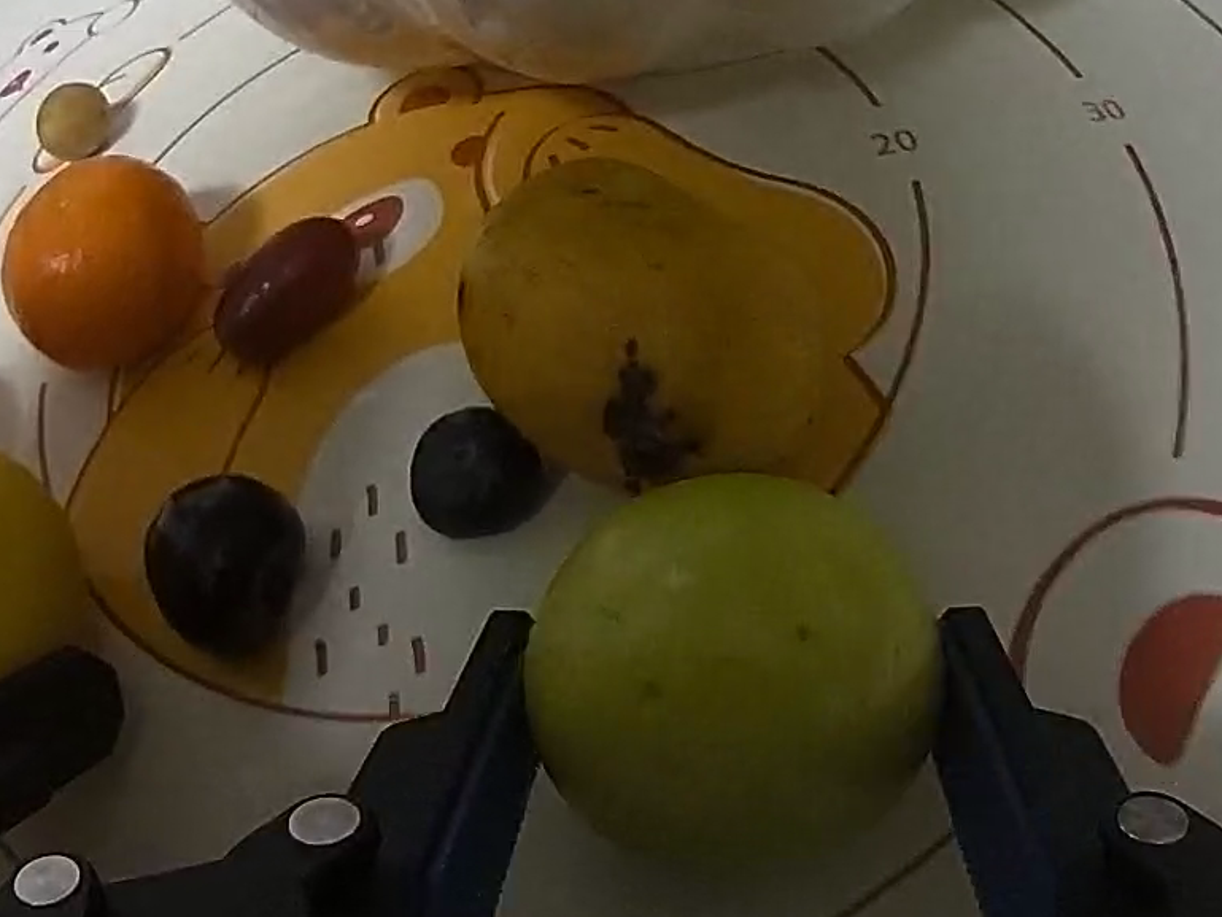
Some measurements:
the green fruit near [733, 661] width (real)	4 cm.
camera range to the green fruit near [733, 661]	9 cm.
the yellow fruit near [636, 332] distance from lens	12 cm.
